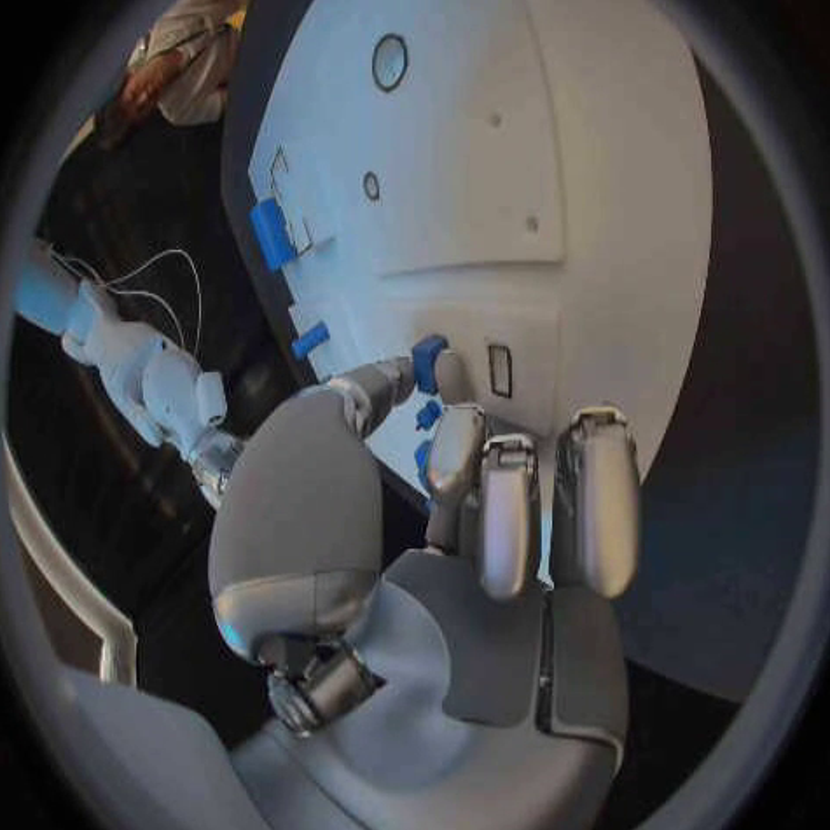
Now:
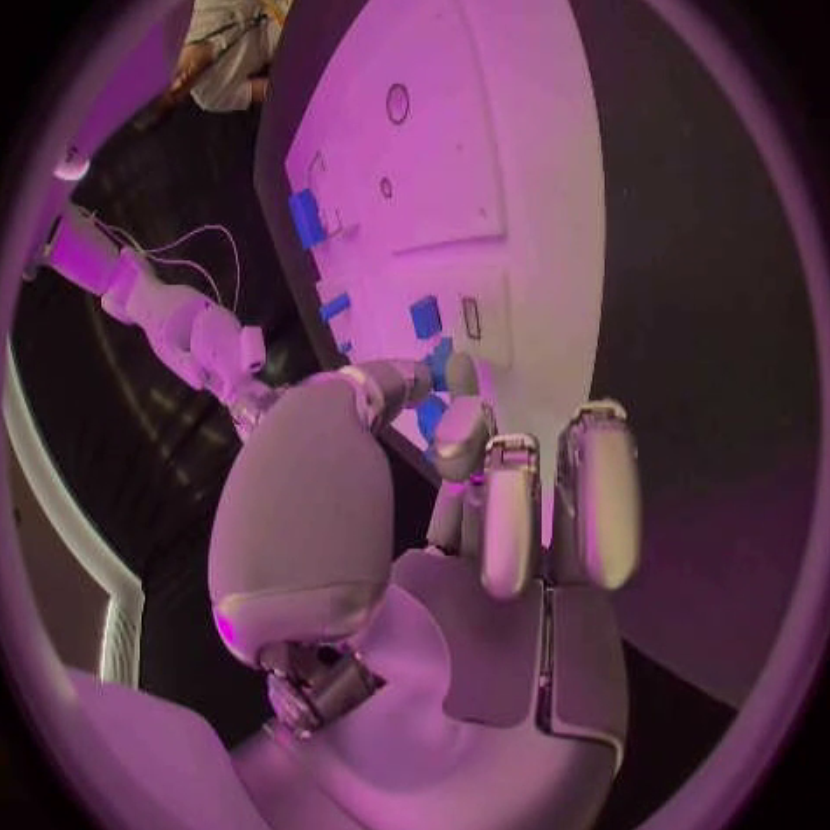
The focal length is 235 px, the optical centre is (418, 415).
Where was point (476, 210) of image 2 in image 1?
[521, 219]
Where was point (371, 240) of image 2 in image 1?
[351, 258]
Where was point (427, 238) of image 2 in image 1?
[435, 257]
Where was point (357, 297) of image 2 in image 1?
[336, 330]
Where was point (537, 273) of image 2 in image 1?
[606, 320]
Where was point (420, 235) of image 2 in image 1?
[424, 252]
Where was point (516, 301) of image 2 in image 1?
[569, 354]
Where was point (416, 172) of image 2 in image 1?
[420, 159]
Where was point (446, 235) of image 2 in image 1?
[468, 253]
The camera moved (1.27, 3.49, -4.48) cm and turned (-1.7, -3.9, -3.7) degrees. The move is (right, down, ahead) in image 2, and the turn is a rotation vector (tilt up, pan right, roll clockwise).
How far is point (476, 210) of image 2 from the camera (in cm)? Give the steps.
Same point in image 1: (521, 219)
Lens distortion: too large to triangulate
Estimated depth: about 10.7 cm
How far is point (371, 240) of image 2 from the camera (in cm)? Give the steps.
Same point in image 1: (351, 258)
Lens distortion: too large to triangulate
Estimated depth: about 19.8 cm
